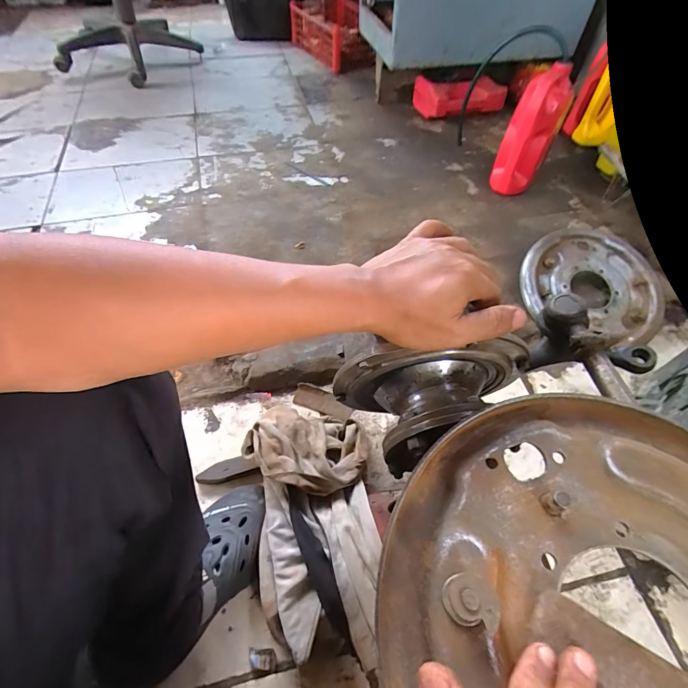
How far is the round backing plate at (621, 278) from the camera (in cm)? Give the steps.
Endpoints: (519, 286), (662, 286)
True span ~ 31.1 cm
Span in pixels = 662 - 519 = 143 px
Focal length ~ 380 px
Distance = focal length * true span / span in pixels = 380 * 31.1 / 143 = 82.6 cm
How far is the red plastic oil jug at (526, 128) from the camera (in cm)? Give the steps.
Endpoints: (564, 62), (500, 194)
True span ~ 36.8 cm
Span in pixels = sqrt((564 - 500)**2 + (194 - 62)**2) = 147 px
Distance = focal length * true span / span in pixels = 380 * 36.8 / 147 = 95.1 cm
